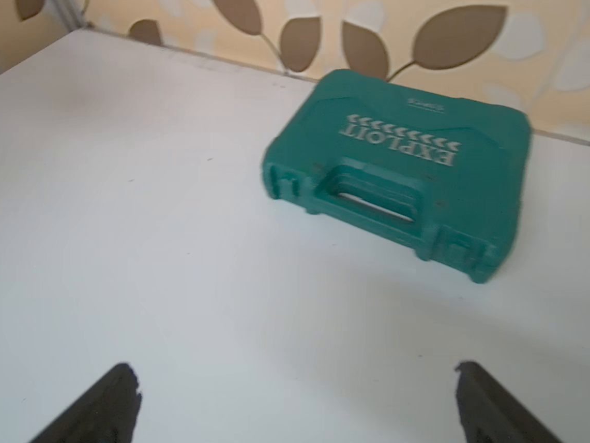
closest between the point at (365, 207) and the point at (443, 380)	The point at (443, 380).
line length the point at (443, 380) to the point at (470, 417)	20.9 centimetres.
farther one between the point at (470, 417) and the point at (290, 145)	The point at (290, 145).
